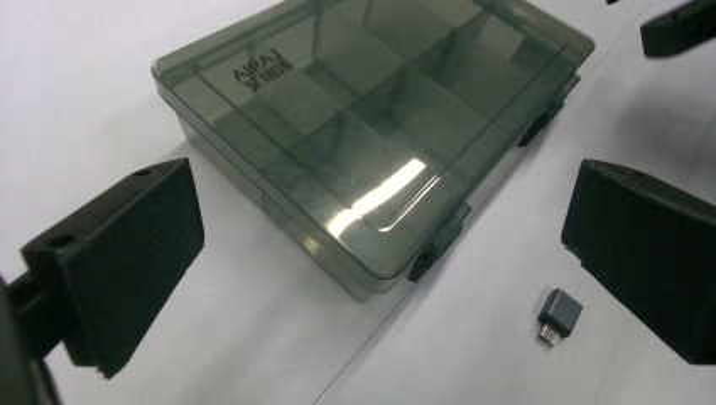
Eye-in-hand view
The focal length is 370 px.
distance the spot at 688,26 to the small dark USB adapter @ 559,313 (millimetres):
146
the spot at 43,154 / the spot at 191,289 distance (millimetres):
102
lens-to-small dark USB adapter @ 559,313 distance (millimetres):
172
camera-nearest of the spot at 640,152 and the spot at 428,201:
spot at 428,201
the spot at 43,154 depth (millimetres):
175
